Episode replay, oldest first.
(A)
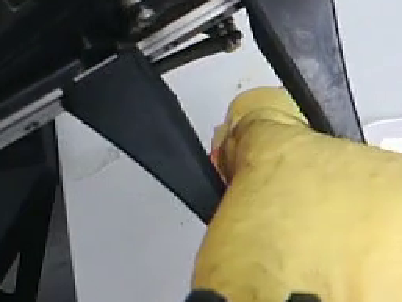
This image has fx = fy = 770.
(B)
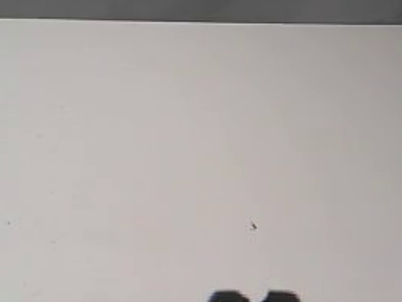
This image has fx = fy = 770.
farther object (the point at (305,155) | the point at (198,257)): the point at (305,155)
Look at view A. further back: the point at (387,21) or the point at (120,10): the point at (387,21)
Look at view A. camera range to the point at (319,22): 21 cm
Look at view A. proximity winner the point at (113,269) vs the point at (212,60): the point at (113,269)
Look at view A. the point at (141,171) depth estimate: 52 cm
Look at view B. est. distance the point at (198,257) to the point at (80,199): 9 cm
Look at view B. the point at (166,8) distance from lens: 91 cm
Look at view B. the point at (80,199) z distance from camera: 45 cm
